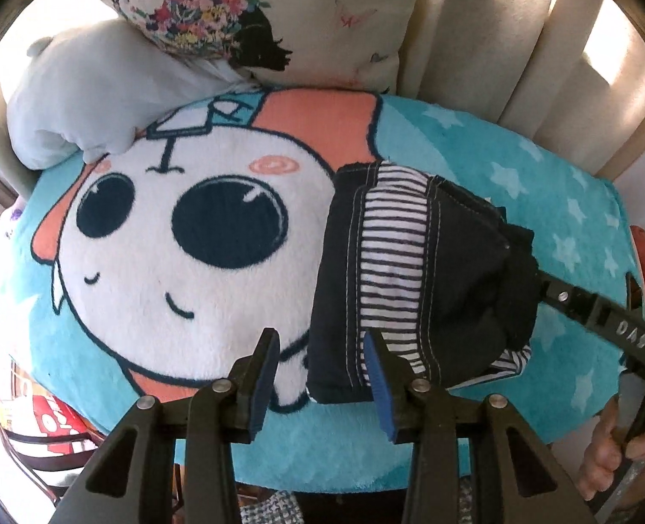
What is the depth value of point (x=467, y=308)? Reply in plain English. Relative to the camera, point (x=467, y=308) sits at a depth of 13 cm.
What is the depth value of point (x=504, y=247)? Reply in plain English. Relative to the camera, point (x=504, y=247) sits at a depth of 13 cm.
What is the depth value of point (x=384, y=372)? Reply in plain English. Relative to the camera, point (x=384, y=372) sits at a depth of 8 cm.
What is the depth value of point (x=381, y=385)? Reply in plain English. Relative to the camera, point (x=381, y=385) sits at a depth of 8 cm.
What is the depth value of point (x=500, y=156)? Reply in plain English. Relative to the camera, point (x=500, y=156) sits at a depth of 25 cm.
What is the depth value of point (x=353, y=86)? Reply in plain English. Relative to the camera, point (x=353, y=86) sits at a depth of 27 cm.
